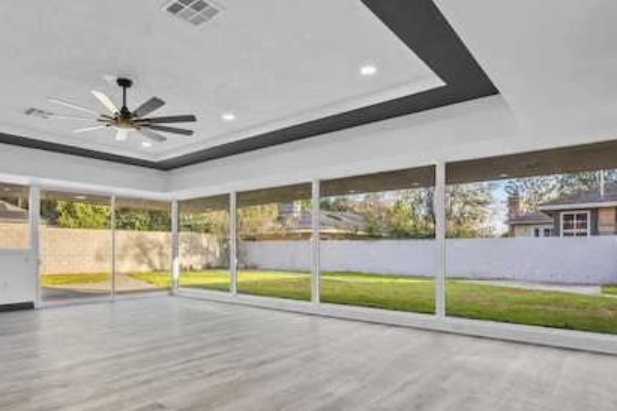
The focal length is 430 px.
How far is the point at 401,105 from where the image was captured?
5.25 m

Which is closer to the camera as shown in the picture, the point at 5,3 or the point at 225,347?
the point at 5,3

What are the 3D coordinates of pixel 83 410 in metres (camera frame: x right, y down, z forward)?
(-1.49, 1.36, 2.56)

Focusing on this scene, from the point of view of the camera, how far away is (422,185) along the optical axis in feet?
21.3

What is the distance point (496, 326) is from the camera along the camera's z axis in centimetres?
521

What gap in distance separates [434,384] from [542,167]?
3349mm

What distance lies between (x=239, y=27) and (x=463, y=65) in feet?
6.81

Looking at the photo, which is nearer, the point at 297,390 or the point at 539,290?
the point at 297,390

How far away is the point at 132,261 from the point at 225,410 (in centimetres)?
702

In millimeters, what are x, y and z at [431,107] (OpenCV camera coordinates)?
(1412, -1126, 5356)

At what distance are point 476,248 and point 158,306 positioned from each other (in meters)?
5.37

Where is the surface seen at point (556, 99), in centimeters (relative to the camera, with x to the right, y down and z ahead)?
(202, -85, 389)

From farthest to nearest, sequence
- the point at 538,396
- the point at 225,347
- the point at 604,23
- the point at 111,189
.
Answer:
the point at 111,189 > the point at 225,347 > the point at 538,396 > the point at 604,23

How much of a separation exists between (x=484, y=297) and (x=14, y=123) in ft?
22.4

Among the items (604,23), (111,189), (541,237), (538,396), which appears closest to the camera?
(604,23)

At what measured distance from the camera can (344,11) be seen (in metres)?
3.27

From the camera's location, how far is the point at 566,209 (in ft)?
17.2

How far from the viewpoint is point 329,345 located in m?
4.59

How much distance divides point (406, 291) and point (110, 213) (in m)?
6.02

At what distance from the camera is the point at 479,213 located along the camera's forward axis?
5837mm

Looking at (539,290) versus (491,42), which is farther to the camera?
(539,290)

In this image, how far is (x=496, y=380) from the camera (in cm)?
355

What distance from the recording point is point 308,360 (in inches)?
156
